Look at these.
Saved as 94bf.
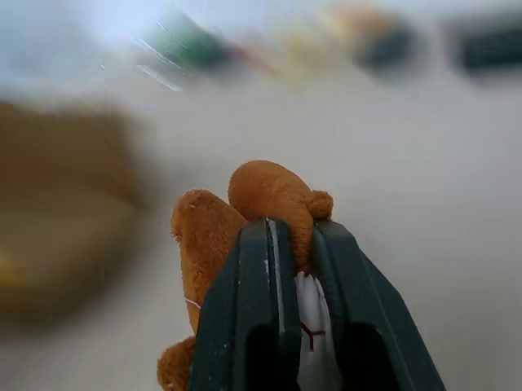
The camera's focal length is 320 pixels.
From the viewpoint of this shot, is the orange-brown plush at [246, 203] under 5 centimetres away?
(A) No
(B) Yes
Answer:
A
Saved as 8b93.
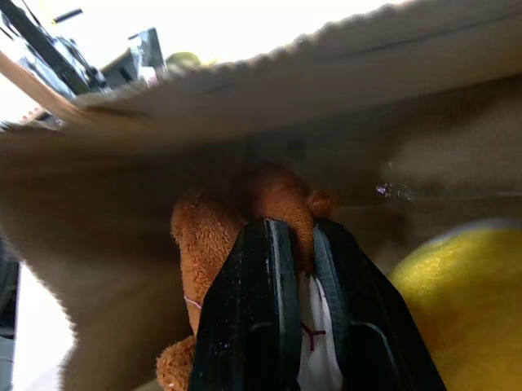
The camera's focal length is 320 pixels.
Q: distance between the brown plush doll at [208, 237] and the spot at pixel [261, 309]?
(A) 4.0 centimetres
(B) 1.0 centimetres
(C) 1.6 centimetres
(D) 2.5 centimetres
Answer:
A
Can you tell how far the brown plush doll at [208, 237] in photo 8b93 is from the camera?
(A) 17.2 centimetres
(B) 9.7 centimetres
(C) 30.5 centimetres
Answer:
B
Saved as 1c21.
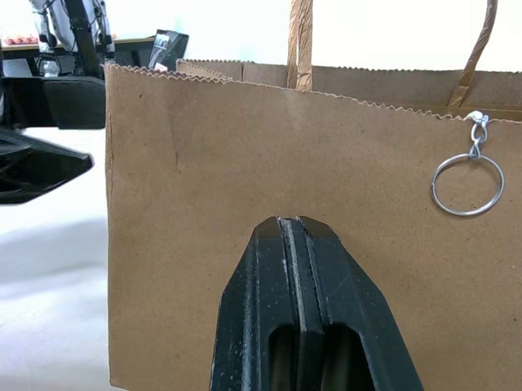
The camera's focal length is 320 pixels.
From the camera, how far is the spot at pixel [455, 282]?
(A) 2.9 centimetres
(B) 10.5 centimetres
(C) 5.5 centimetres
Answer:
B
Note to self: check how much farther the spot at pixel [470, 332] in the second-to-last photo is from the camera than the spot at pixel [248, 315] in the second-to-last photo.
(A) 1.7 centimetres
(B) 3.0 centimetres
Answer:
B
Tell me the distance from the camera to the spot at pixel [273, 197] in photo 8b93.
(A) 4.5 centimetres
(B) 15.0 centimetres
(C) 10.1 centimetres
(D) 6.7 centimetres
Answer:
C
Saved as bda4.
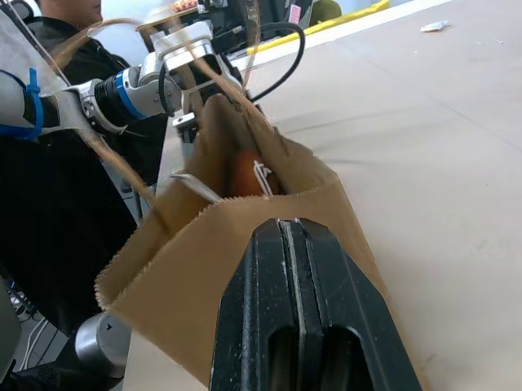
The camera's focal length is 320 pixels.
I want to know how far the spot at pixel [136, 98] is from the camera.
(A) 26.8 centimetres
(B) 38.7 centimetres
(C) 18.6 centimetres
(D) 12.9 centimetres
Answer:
B
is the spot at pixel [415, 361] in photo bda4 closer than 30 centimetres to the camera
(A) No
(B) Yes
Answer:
B
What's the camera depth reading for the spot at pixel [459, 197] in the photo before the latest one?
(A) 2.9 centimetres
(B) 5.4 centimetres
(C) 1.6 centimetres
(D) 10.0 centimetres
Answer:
D
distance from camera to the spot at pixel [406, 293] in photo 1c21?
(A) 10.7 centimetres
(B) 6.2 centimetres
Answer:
A
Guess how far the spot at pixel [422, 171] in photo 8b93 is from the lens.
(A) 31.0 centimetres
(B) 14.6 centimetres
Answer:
B
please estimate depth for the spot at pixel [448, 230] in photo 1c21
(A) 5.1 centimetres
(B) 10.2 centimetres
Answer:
B
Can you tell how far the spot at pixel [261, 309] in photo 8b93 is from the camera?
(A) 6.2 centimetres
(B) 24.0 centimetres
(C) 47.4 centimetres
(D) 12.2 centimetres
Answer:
A
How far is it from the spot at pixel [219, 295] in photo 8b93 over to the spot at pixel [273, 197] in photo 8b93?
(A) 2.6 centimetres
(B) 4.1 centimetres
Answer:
B
